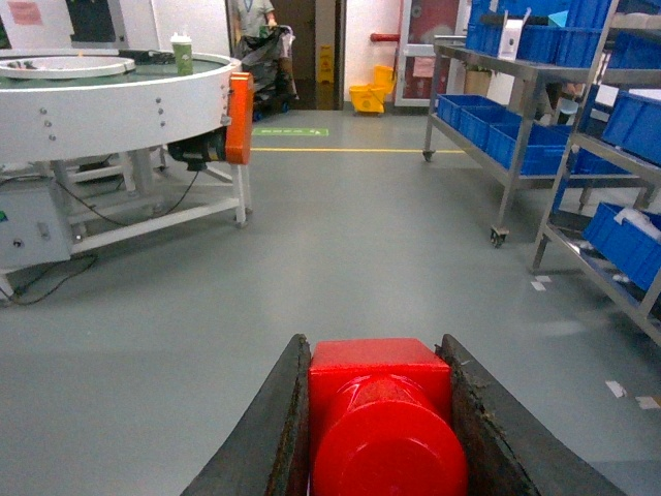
Relative to the camera, pixel (290,324) sits at a depth of 1.68 metres.
Relative to the camera, the red block at (380,413) sits at a depth of 0.07 metres.
Relative to the camera, pixel (241,452) sits at a depth of 0.07 metres.
Relative to the camera, pixel (538,56) sits at a depth of 2.24 metres.
Relative to the camera, pixel (242,438) sits at a depth of 0.07 metres.
Relative to the camera, pixel (59,166) sits at a depth of 2.01 metres.
